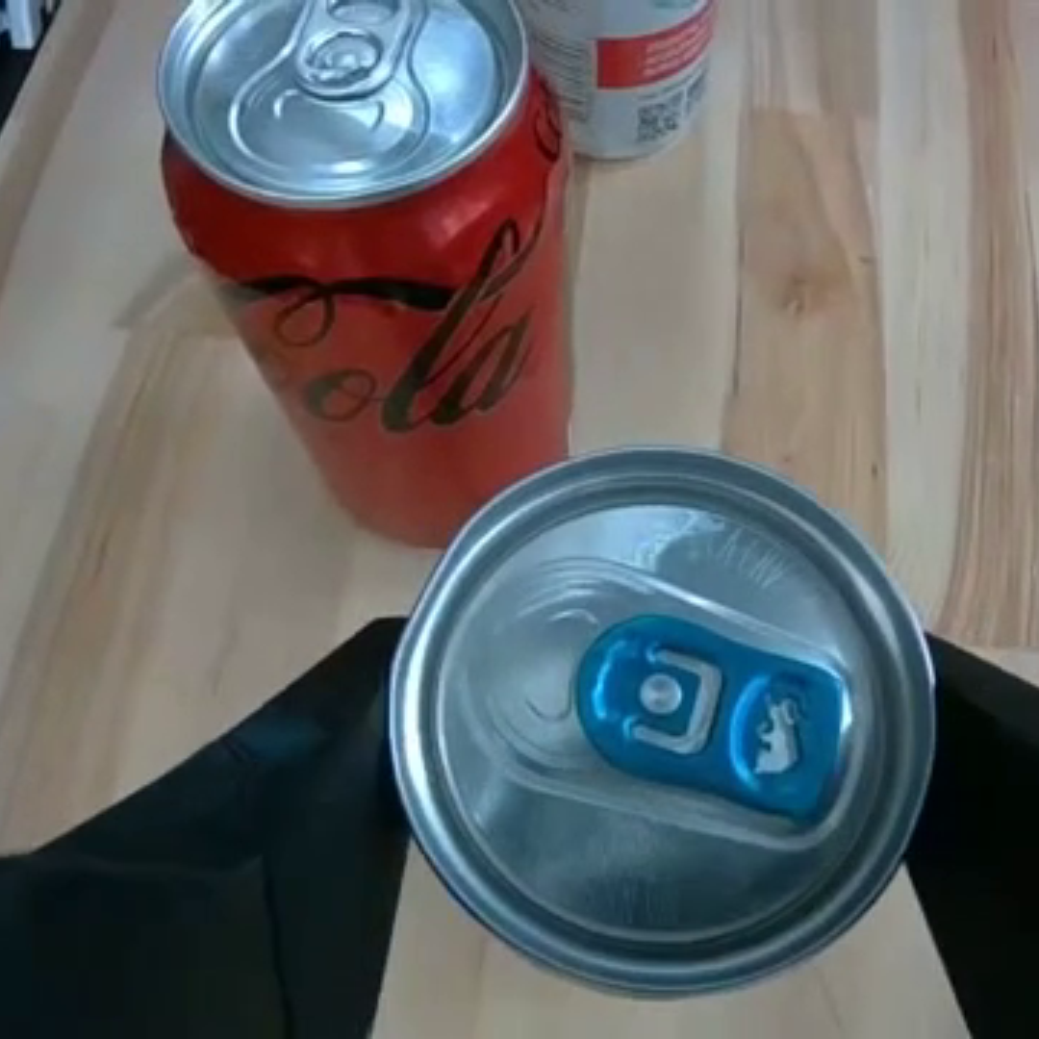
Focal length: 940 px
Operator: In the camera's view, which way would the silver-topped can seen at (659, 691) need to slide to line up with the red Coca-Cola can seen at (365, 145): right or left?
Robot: left
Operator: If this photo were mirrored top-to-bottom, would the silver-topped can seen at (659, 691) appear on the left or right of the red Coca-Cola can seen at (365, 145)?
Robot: right
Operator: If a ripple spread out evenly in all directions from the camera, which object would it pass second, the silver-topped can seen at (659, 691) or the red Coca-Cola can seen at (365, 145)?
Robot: the red Coca-Cola can
